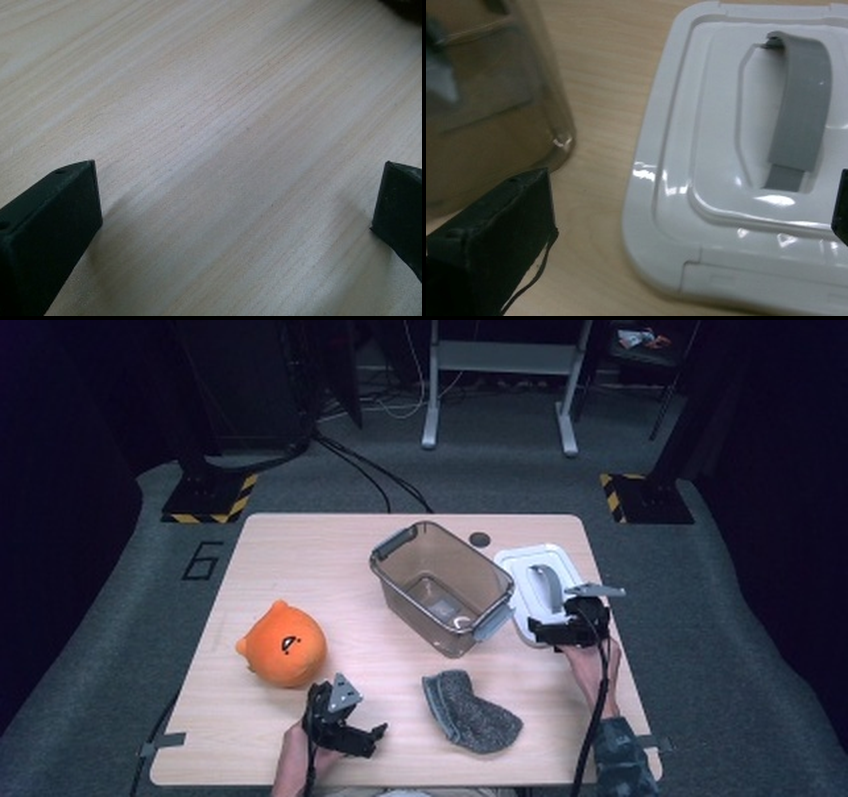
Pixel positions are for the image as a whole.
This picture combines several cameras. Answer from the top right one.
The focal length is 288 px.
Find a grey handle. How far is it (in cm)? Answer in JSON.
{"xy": [800, 108], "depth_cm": 15.0}
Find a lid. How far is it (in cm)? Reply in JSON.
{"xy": [783, 152], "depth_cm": 15.4}
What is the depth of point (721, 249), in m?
0.145
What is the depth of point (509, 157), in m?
0.196
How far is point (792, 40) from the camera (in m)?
0.169
